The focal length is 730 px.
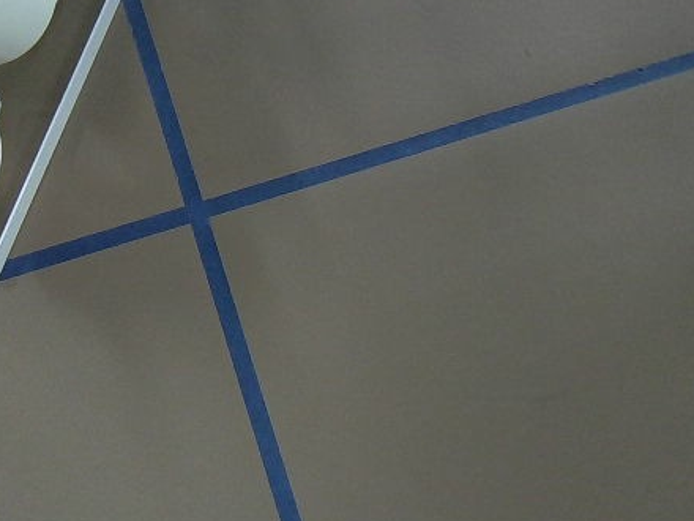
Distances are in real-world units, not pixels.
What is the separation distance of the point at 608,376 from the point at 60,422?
0.29 m

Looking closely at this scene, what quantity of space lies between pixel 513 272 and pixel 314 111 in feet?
0.46

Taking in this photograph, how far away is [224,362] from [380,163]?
136 millimetres

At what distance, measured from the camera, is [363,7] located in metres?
0.42

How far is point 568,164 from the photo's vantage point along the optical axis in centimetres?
41.0

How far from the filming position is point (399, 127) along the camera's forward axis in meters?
0.41

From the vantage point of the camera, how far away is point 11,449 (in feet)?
1.21

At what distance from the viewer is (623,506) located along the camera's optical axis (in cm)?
38.4

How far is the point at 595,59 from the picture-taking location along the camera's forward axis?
421mm

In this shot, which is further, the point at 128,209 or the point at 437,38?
the point at 437,38

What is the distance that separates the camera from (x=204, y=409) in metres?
0.38

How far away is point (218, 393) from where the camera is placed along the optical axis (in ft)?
1.25

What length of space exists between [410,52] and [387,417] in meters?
0.20

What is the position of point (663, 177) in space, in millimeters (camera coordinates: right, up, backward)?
(178, 47, -413)

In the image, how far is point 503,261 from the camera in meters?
0.40

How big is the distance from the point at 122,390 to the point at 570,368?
236 millimetres

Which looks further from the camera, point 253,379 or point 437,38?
point 437,38

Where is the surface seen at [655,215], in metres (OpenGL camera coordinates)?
(0.172, 0.025, -0.409)

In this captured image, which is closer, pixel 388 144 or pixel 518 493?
pixel 518 493

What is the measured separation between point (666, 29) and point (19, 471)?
0.43 meters

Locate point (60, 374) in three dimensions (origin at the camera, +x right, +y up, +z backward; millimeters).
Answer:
(-147, -59, -377)
